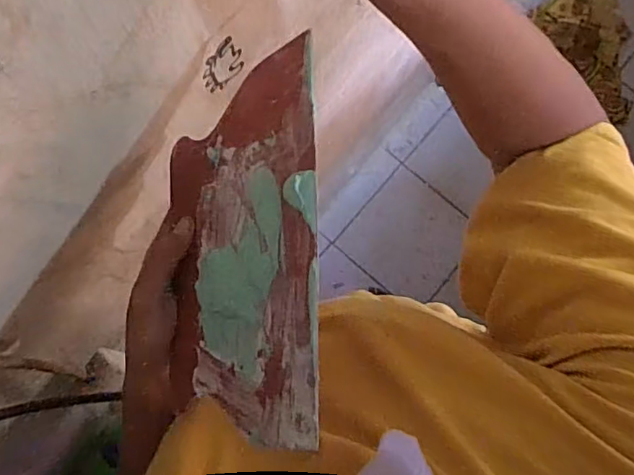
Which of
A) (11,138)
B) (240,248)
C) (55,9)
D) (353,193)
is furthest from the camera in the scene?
(353,193)

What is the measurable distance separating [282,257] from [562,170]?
0.580 feet

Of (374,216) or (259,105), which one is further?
(374,216)

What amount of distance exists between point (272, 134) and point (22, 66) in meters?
0.128

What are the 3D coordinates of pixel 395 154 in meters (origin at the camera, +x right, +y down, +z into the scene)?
(0.217, -0.231, 1.567)

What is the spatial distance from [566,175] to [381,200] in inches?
49.58

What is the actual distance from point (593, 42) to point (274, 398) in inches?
65.39

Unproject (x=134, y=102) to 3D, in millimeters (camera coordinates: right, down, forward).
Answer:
(-107, -79, 332)

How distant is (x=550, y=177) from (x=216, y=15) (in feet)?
0.733

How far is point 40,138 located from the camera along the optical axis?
27.9cm

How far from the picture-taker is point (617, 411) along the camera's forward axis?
0.235 meters

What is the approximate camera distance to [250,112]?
336 mm

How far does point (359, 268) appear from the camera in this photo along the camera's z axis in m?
1.557

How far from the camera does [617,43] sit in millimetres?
1592

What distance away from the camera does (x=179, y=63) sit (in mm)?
342

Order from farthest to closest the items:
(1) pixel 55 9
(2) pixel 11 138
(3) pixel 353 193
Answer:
(3) pixel 353 193 > (2) pixel 11 138 > (1) pixel 55 9

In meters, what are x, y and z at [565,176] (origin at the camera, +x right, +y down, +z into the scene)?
(0.147, -0.036, 0.333)

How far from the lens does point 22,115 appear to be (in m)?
0.258

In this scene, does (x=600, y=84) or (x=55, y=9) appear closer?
(x=55, y=9)

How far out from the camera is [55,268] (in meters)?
0.403

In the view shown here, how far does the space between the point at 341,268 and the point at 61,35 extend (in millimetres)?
1338

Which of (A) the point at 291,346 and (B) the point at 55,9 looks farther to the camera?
(A) the point at 291,346

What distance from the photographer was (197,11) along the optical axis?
1.052 ft
